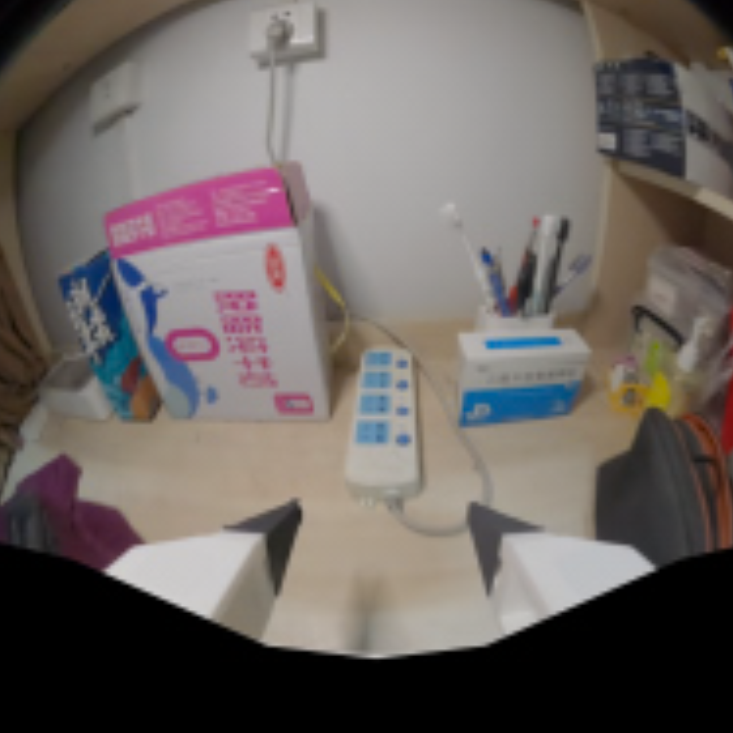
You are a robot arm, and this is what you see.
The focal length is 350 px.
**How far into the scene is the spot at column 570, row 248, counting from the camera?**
The spot at column 570, row 248 sits about 41.9 cm away.

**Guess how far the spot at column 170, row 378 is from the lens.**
Close to 37.0 cm.

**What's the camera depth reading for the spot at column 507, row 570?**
It's 8.7 cm away.

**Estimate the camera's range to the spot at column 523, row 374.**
It's 33.1 cm away.

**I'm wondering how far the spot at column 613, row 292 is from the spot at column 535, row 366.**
roughly 24.9 cm

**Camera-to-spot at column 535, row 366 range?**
Its depth is about 32.5 cm.

